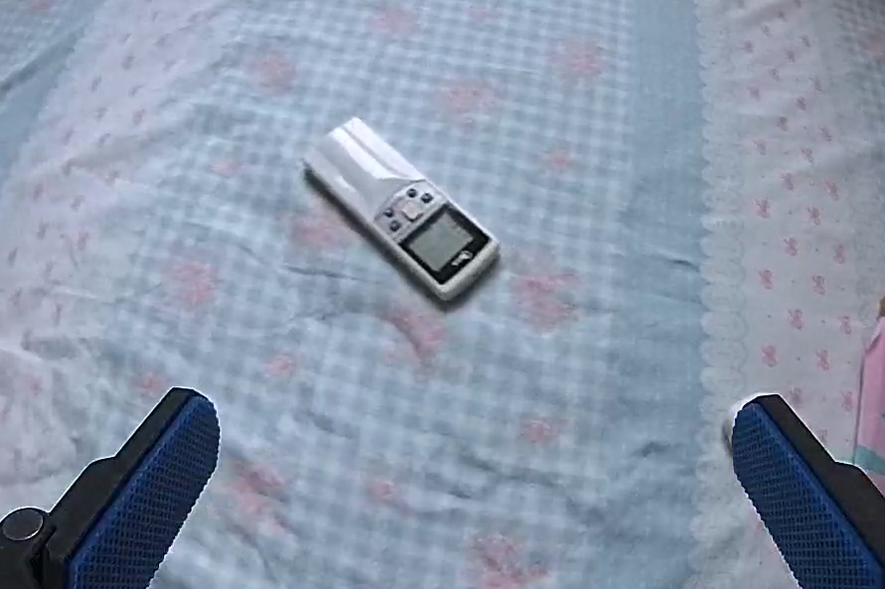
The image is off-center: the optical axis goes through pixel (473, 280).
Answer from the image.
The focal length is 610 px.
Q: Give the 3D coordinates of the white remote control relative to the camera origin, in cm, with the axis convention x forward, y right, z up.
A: (42.7, -5.3, 1.0)
